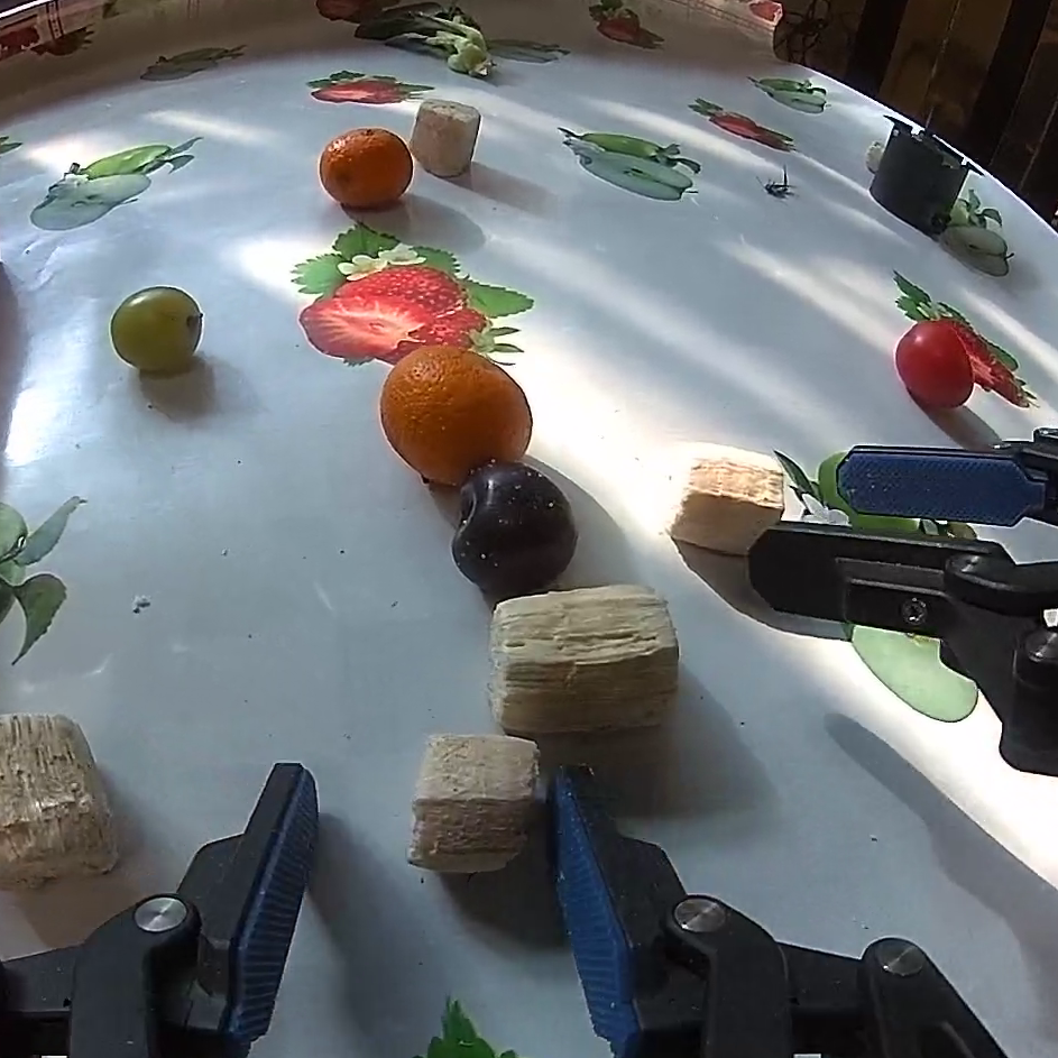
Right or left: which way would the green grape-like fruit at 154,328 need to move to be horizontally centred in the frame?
right
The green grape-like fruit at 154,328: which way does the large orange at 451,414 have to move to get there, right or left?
left
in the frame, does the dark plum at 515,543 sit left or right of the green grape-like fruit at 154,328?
right
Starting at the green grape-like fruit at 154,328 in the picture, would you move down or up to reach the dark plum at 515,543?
down
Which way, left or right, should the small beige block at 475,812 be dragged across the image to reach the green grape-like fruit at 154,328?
left
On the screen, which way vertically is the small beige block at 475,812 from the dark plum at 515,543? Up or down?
down
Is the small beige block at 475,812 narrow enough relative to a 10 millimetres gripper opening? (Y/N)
N
